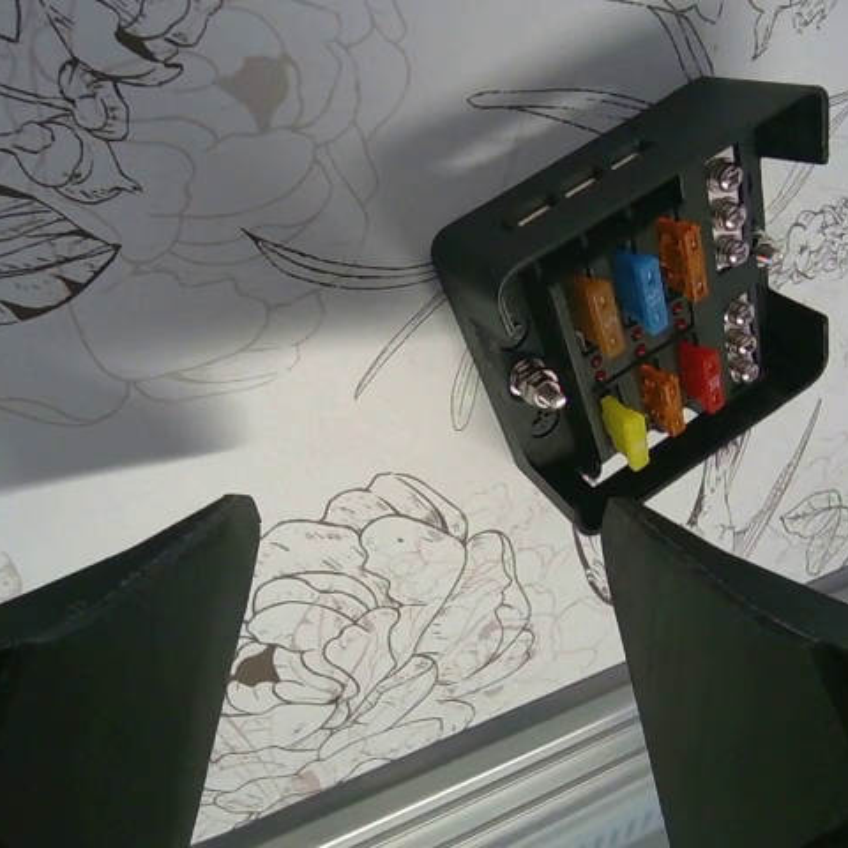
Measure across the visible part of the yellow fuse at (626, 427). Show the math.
Actual size ≈ 2.0 cm
Endpoints: (611, 396), (645, 464)
Size in pixels = √((645 − 611)² + (464 − 396)²) = 76 px
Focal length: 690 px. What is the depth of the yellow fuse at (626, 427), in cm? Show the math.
Depth = focal length × actual size ÷ size in pixels = 690 × 2.0 ÷ 76 = 18.2 cm
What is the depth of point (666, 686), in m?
0.11
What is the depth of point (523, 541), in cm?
22.7
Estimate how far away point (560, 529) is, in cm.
23.2
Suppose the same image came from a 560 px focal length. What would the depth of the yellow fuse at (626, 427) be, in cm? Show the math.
Depth = focal length × actual size ÷ size in pixels = 560 × 2.0 ÷ 76 = 14.7 cm
